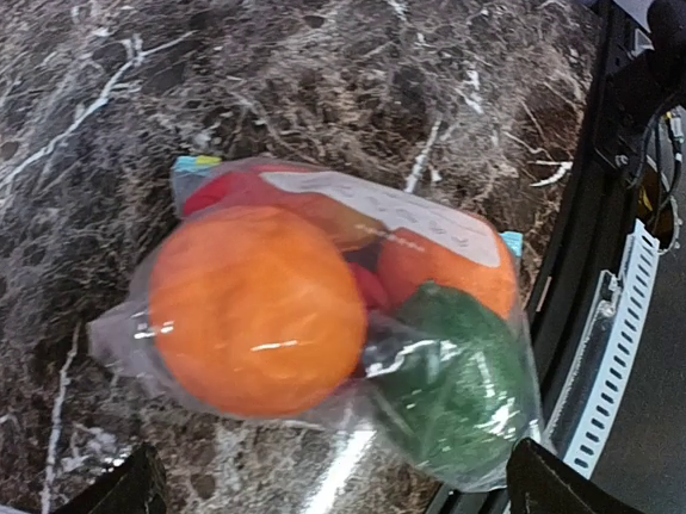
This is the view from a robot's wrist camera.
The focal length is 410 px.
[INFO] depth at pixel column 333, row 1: 29 cm.
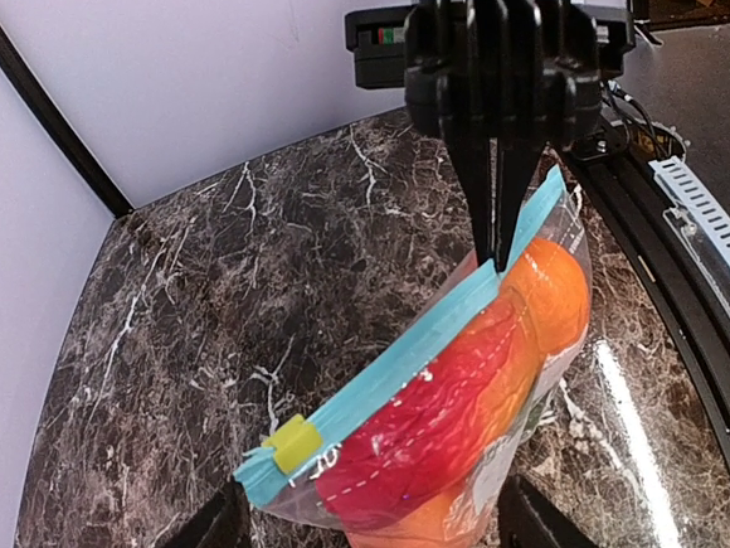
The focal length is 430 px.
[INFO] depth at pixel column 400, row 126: 57 cm.
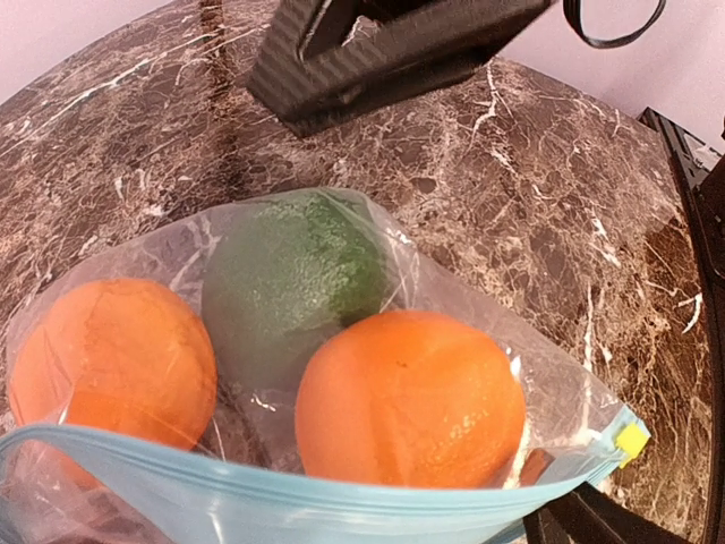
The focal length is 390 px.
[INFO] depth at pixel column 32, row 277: 18 cm.
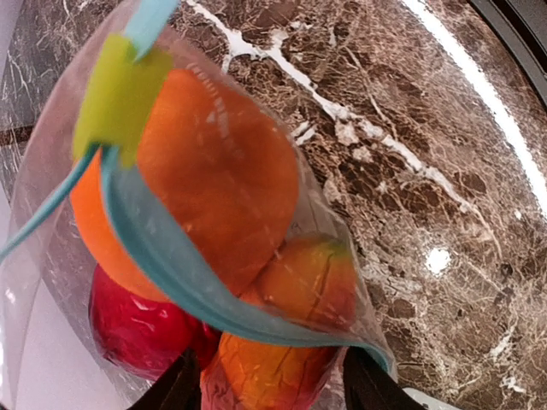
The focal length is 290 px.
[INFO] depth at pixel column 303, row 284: 9 cm.
